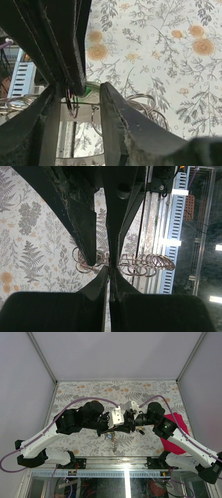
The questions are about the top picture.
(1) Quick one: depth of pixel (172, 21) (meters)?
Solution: 0.601 meters
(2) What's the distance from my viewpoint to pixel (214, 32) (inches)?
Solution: 22.9 inches
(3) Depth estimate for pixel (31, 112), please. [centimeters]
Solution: 10.0 centimeters
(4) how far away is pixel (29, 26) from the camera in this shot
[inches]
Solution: 4.6 inches
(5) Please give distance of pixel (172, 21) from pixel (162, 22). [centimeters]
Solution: 2.0 centimeters
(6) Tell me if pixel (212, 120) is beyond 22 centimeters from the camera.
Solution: yes
